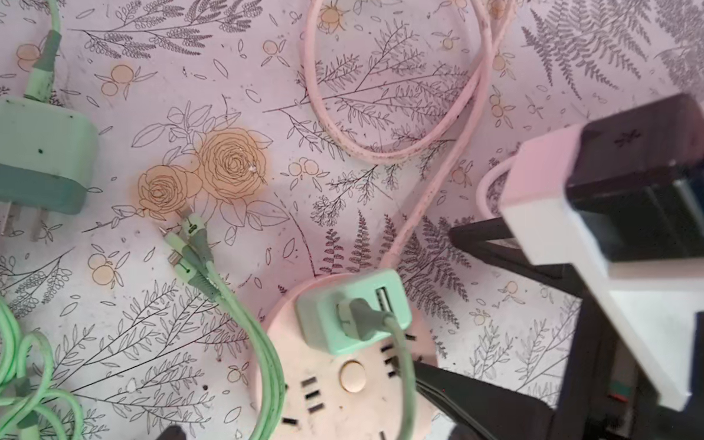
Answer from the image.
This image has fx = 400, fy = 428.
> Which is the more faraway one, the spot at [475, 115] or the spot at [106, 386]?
The spot at [475, 115]
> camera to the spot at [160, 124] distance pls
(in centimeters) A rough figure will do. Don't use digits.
Twenty-two centimetres
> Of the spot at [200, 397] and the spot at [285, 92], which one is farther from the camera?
The spot at [285, 92]
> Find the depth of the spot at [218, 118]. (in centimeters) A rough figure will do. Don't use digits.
Twenty-three centimetres
